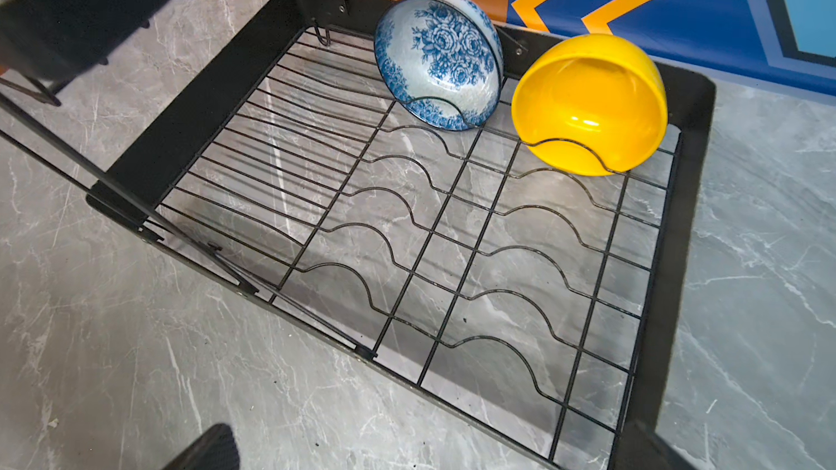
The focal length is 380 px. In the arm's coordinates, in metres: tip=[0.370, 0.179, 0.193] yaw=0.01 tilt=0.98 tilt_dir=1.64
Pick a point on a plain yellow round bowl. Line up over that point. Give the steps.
Plain yellow round bowl: at (589, 95)
Spot straight below the gripper: (455, 447)
Gap right in the image ≈ 0.119 m
Gap up in the image ≈ 0.231 m
Image right, in the arm's axes = (cos(yaw), sin(yaw)) = (cos(0.01), sin(0.01)) = (1.000, 0.010)
Image up, in the arm's axes = (-sin(yaw), cos(yaw)) = (-0.010, 1.000)
Move = gap right × image right + gap up × image up = 0.119 × (1.000, 0.010) + 0.231 × (-0.010, 1.000) = (0.117, 0.232) m
Goal = tip + move = (0.370, 0.179) + (0.117, 0.232) = (0.487, 0.411) m
Length of the move = √(0.117² + 0.232²) = 0.260 m
Lined up to begin with (within 0.02 m)? 0.260 ≥ 0.02, so no
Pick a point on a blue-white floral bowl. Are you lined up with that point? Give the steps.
Blue-white floral bowl: at (437, 39)
Spot straight below the gripper: (455, 447)
Gap right in the image ≈ -0.002 m
Gap up in the image ≈ 0.306 m
Image right, in the arm's axes = (cos(yaw), sin(yaw)) = (cos(0.01), sin(0.01)) = (1.000, 0.010)
Image up, in the arm's axes = (-sin(yaw), cos(yaw)) = (-0.010, 1.000)
Move = gap right × image right + gap up × image up = -0.002 × (1.000, 0.010) + 0.306 × (-0.010, 1.000) = (-0.005, 0.306) m
Goal = tip + move = (0.370, 0.179) + (-0.005, 0.306) = (0.365, 0.485) m
Length of the move = √((-0.005)² + 0.306²) = 0.306 m
Lined up (within 0.02 m)? 0.306 ≥ 0.02, so no
